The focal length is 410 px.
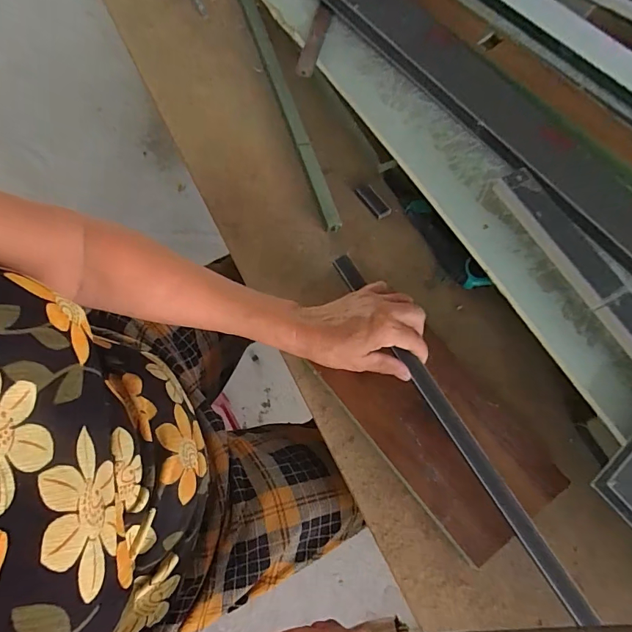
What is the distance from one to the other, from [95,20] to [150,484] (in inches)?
54.94

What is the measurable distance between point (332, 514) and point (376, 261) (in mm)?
289

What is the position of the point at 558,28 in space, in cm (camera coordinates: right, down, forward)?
(29.3, -34.7, 57.6)

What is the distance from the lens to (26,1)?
4.040 feet

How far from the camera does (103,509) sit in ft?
0.766

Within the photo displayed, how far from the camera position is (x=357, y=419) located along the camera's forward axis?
1.397ft

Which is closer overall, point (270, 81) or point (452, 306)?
point (452, 306)

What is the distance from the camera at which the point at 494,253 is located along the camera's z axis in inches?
17.85

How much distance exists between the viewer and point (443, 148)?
0.493m

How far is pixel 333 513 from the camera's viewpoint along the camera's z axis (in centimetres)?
42.9

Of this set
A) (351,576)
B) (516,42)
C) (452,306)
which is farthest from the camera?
(351,576)

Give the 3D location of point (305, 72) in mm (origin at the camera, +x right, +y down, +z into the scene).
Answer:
(-15, -269, 494)

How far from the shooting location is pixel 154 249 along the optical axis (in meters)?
0.367

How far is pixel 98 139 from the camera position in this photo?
1.185 m

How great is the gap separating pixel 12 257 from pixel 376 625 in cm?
39.9

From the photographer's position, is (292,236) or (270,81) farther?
(270,81)

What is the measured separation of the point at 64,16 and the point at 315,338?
141.1 cm

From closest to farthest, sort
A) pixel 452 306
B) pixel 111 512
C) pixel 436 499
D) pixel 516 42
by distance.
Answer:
pixel 111 512 → pixel 436 499 → pixel 452 306 → pixel 516 42

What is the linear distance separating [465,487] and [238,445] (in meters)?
0.239

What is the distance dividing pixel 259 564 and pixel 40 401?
0.927 feet

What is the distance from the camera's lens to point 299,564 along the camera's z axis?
16.39 inches

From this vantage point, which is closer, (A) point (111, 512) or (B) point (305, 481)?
(A) point (111, 512)

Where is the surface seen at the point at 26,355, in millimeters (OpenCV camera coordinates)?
(-162, 22, 216)
